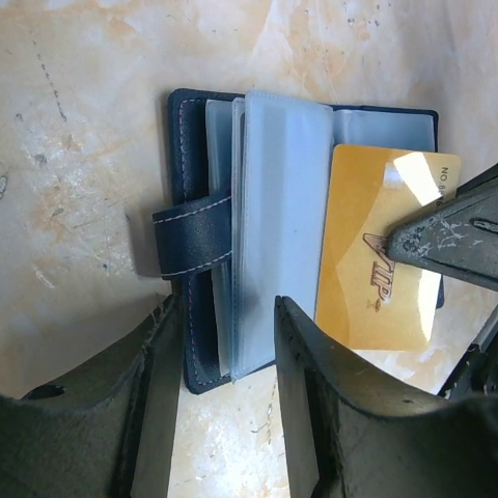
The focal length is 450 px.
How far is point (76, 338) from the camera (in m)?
0.13
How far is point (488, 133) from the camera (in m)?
0.30
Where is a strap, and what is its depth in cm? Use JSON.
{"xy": [193, 227], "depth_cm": 13.8}
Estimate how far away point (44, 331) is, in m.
0.13
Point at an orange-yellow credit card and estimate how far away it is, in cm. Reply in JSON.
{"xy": [377, 293], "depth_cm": 18.9}
